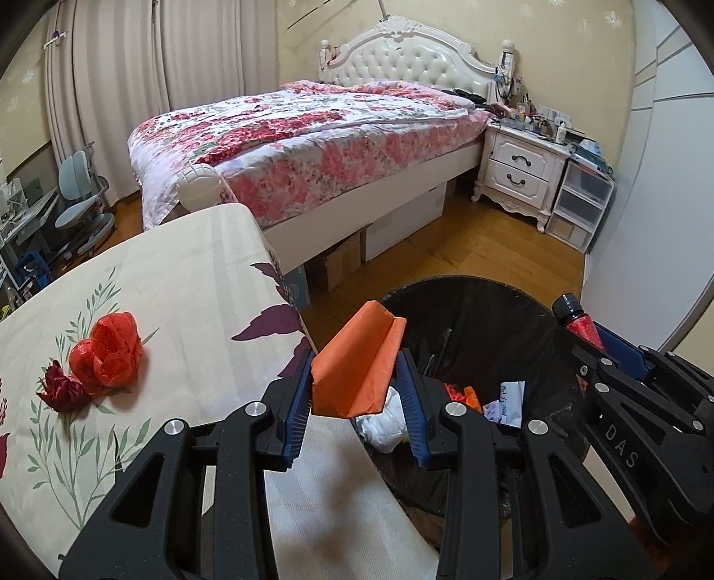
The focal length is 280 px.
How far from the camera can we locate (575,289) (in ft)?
3.653

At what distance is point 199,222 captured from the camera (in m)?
0.291

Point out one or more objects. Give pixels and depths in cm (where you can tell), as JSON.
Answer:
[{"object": "folded orange paper", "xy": [357, 363], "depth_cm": 11.0}, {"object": "orange-red crumpled wrapper", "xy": [110, 353]}, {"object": "desk chair", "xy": [84, 202]}, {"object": "floral tablecloth", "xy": [185, 291], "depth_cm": 20.8}, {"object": "floral quilt", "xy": [311, 128], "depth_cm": 66.7}, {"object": "white nightstand", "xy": [523, 174], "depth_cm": 134.7}]

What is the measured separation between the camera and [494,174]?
1487 millimetres

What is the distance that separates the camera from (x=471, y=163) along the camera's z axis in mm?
1480

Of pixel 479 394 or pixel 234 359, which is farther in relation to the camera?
pixel 479 394

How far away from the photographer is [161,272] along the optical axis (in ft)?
0.739

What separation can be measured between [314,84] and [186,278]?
2384 millimetres

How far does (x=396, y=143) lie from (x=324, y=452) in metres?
0.963

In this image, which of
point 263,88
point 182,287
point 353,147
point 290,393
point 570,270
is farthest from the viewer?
point 263,88

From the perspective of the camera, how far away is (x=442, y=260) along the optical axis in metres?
1.253

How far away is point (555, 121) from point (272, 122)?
1.846m

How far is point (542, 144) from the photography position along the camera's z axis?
1146 mm

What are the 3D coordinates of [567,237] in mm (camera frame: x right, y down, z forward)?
(1336, -333, 1374)

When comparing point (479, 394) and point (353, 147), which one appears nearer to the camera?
point (479, 394)

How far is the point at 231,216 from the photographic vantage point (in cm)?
30.1

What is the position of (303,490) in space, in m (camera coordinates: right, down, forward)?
(-0.027, 0.102, 0.113)

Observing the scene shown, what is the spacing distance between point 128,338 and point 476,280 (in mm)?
351
